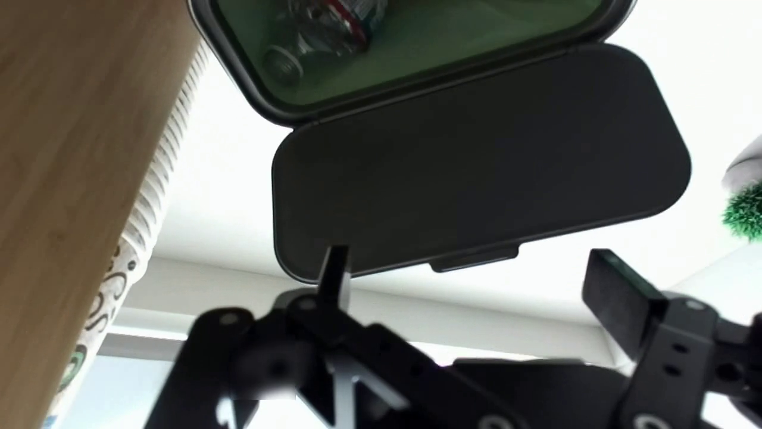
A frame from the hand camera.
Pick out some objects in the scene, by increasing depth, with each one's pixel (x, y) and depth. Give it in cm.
- black rectangular bin: [468, 161]; 24.3 cm
- crushed plastic bottle: [324, 30]; 28.8 cm

